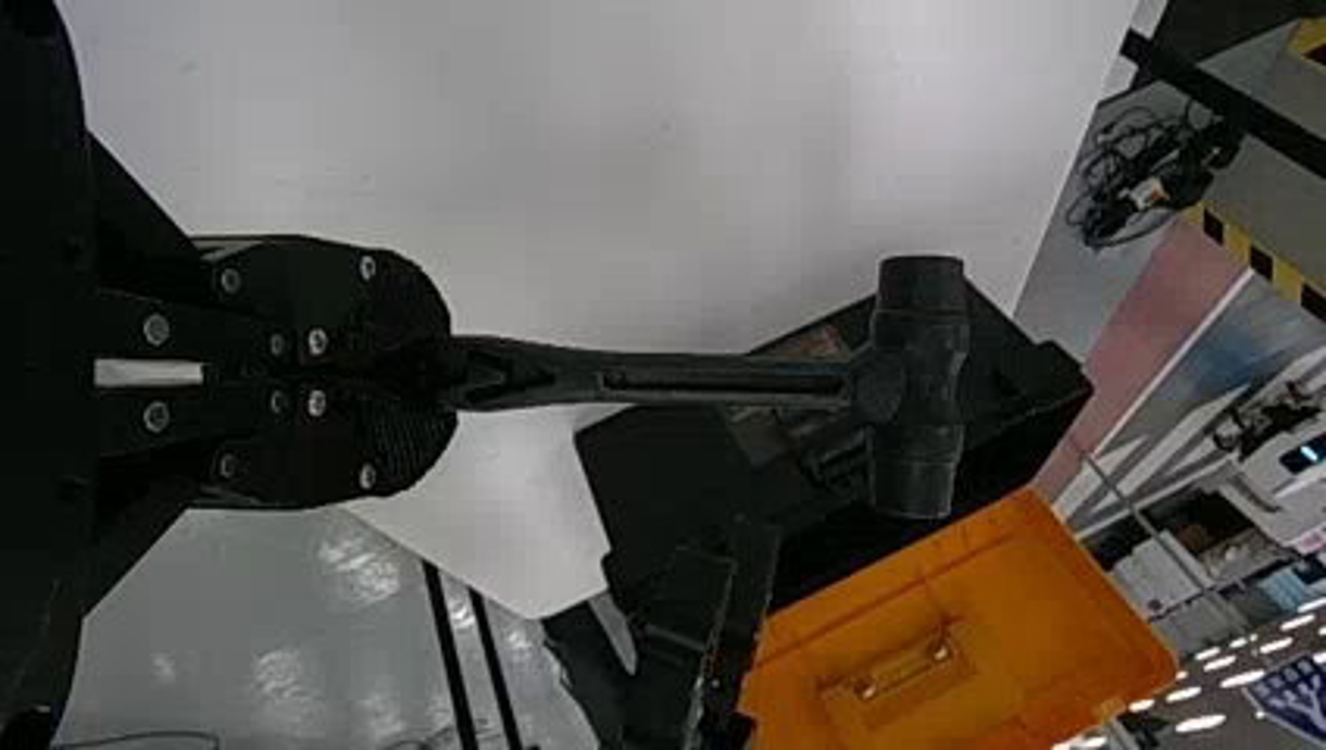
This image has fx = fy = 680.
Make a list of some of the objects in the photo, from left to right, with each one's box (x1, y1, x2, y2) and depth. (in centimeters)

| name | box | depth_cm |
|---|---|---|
| orange plastic toolbox | [741, 491, 1176, 750] | 56.9 |
| black cable bundle | [1066, 103, 1210, 250] | 194.9 |

